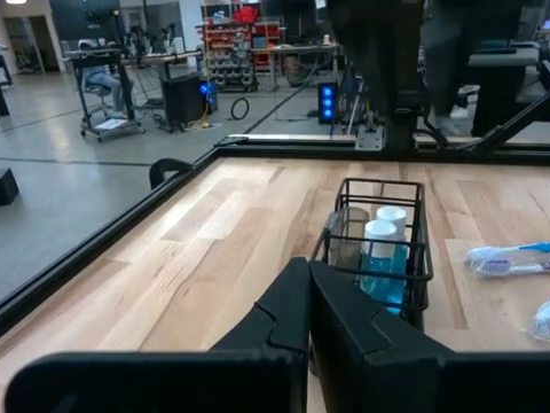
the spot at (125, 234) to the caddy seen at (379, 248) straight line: 0.387 m
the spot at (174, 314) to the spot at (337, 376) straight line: 0.314 m
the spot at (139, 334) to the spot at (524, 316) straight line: 0.354 m
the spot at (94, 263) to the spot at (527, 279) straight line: 0.503 m
